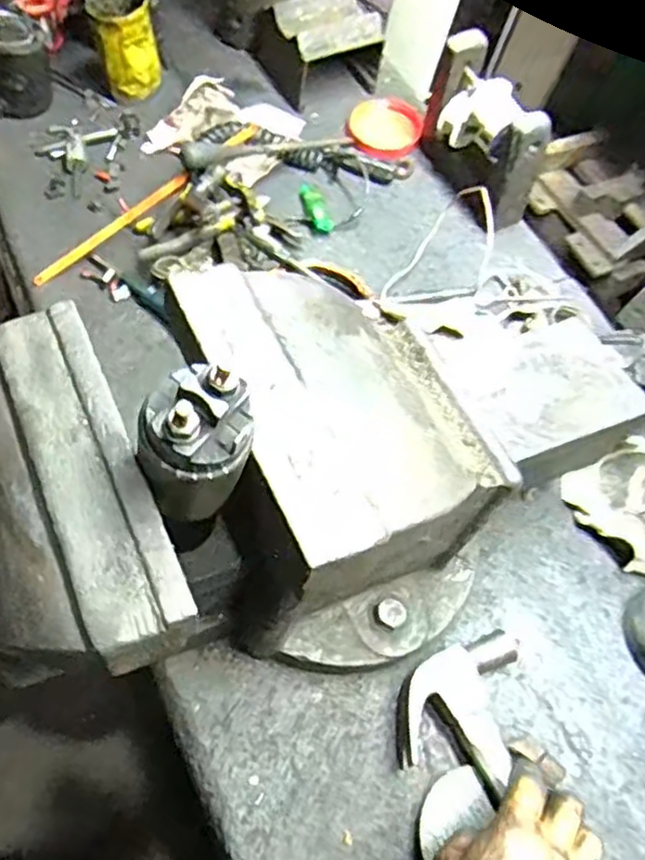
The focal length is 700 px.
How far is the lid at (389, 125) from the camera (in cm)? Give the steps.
Endpoints: (346, 128), (423, 128)
Actual size ≈ 9.8 cm
Size in the image = 423 − 346 = 77 px
Depth = focal length × actual size / size in the image = 700 × 9.8 / 77 = 89.1 cm
